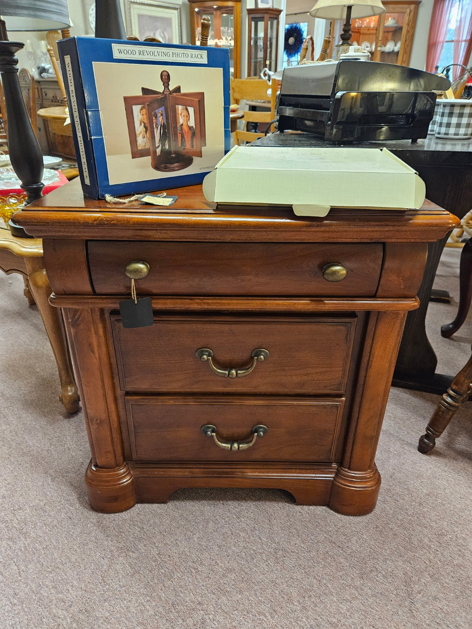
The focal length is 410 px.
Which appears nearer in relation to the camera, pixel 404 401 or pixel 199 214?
pixel 199 214

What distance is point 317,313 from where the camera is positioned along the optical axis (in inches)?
30.4

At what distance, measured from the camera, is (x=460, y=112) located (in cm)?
116

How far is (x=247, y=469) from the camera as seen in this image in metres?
0.94

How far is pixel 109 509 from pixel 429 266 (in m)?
1.08

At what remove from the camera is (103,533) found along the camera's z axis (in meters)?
0.91

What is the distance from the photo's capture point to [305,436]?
889mm

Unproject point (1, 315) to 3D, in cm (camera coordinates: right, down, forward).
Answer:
(-106, 0, 185)

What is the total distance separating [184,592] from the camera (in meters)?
0.81

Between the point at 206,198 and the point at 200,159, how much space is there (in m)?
0.19

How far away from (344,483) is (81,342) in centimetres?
64

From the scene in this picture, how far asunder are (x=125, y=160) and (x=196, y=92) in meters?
0.19

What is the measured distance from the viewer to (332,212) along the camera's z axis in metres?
0.65

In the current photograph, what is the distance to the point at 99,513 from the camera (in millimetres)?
952

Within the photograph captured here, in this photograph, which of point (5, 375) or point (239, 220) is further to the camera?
point (5, 375)

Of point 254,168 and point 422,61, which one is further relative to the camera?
point 422,61

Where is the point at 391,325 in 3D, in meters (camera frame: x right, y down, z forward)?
(0.29, 0.02, 0.76)

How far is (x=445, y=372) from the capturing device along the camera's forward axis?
1477mm

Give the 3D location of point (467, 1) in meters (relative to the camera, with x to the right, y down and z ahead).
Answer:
(3.17, -4.29, 5.62)

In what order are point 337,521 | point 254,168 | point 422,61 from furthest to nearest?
point 422,61
point 337,521
point 254,168

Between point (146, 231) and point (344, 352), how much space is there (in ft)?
1.42

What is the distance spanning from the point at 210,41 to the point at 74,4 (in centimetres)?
168

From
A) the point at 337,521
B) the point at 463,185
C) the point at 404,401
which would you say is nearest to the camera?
the point at 337,521
